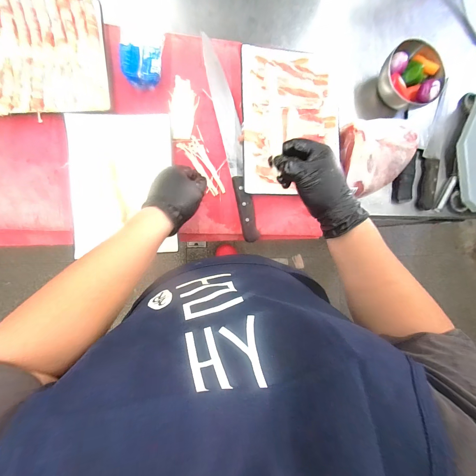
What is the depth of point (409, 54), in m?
0.551
